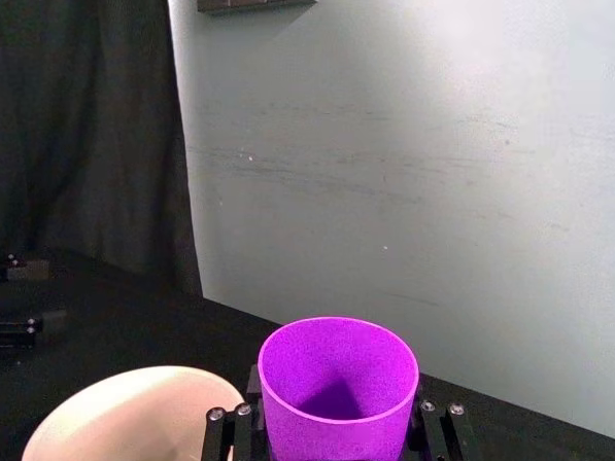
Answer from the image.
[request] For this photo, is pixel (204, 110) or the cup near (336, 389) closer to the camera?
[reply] The cup near (336, 389)
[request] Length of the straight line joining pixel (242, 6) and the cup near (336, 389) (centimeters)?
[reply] 81.2 cm
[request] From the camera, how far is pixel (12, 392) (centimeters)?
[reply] 40.6 cm
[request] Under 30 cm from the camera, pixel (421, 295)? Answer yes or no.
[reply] No
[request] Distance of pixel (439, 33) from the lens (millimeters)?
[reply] 645 mm
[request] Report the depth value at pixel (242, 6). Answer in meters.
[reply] 0.786 m
